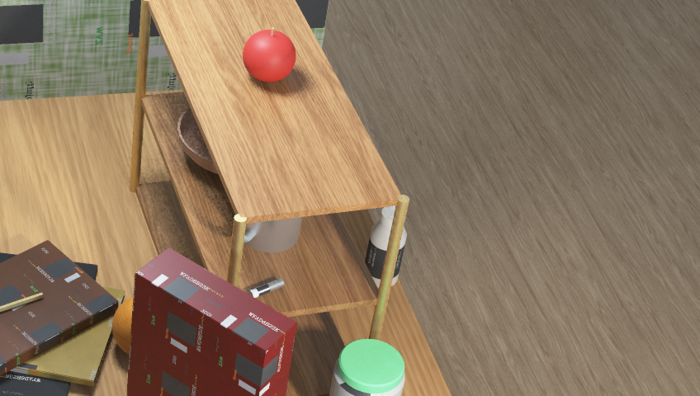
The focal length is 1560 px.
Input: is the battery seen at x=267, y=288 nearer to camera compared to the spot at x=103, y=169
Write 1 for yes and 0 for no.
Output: 1
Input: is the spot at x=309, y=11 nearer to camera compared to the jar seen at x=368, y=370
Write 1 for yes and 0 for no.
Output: 0
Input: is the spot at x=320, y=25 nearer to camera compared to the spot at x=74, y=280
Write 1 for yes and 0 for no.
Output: 0
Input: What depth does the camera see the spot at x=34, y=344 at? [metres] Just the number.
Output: 1.87
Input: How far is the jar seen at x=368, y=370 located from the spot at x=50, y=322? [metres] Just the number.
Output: 0.40
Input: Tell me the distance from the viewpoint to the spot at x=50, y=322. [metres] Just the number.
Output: 1.90
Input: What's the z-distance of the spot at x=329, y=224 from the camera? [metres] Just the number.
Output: 1.92
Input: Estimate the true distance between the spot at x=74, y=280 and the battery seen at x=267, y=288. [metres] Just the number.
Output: 0.30
